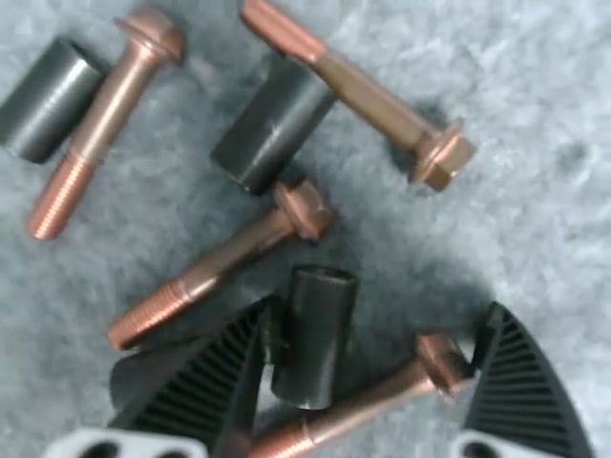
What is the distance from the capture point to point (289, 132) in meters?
0.114

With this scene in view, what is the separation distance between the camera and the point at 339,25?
12.2 cm

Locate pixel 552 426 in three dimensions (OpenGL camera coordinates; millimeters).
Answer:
(44, -37, -80)

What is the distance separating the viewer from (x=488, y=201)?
0.397ft

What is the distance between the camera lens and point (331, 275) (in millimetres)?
116

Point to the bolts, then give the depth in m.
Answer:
[214, 267], 0.122 m

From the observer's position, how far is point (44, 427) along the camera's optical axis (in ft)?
0.464

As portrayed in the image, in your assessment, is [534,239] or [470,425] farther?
[534,239]

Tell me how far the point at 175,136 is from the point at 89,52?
3.7cm

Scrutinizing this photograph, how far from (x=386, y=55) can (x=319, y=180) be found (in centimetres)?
4.0

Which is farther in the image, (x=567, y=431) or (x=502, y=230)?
(x=502, y=230)

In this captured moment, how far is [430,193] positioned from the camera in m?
0.123

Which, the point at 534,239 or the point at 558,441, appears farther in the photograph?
the point at 534,239

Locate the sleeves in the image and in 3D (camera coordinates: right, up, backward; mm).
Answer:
[310, 334], at (-2, -27, -110)

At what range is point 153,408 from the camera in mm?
83

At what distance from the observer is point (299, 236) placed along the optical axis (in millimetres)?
121

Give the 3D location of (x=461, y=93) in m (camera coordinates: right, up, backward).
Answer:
(0.040, 0.038, -0.120)

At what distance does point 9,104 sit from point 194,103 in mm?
52

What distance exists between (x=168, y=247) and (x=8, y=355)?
2.60 inches
